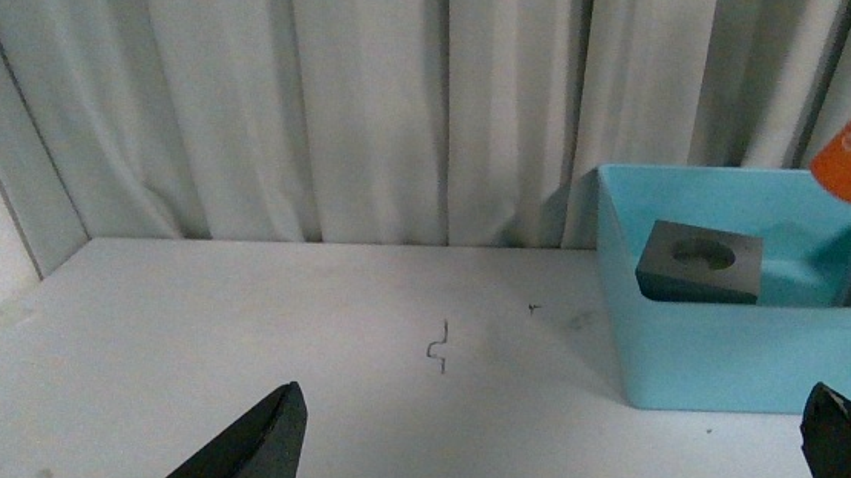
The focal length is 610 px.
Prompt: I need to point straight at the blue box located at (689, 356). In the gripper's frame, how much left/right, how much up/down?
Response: Shift 13.2 centimeters right and 19.7 centimeters down.

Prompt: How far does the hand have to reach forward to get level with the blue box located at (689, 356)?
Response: The blue box located at (689, 356): 25.4 centimeters.

